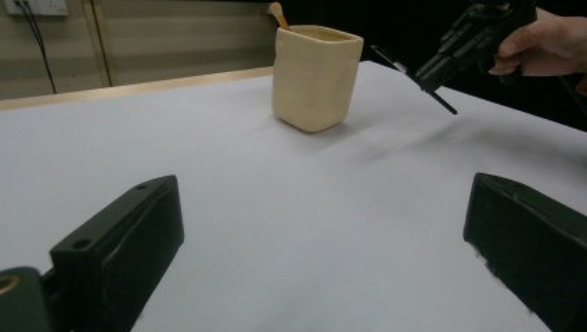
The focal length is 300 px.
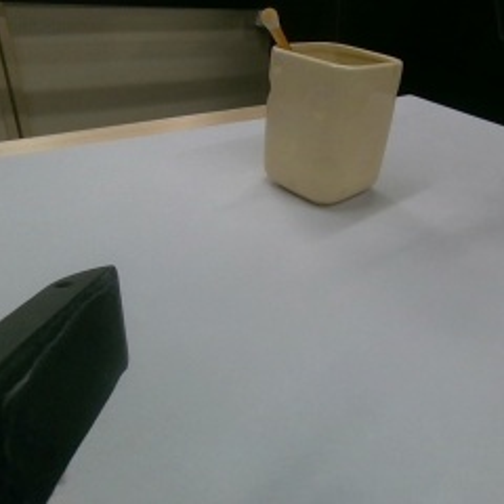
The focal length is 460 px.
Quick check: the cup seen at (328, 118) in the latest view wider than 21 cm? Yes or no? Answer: no
